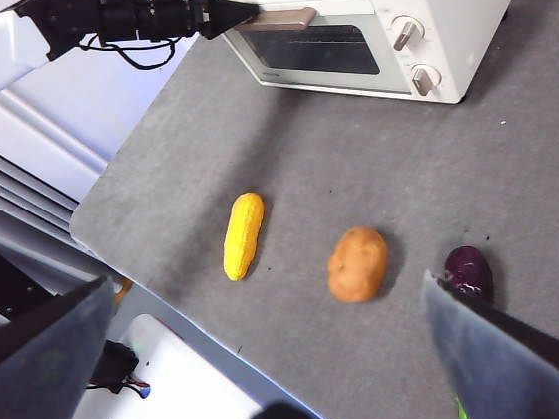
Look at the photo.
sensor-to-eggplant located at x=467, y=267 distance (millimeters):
454
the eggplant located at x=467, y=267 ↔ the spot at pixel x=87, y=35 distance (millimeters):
486
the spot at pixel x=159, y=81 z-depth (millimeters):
1651
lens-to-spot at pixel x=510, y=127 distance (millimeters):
543
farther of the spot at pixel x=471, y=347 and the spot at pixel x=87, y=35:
spot at pixel x=87, y=35
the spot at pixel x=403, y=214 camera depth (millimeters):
560
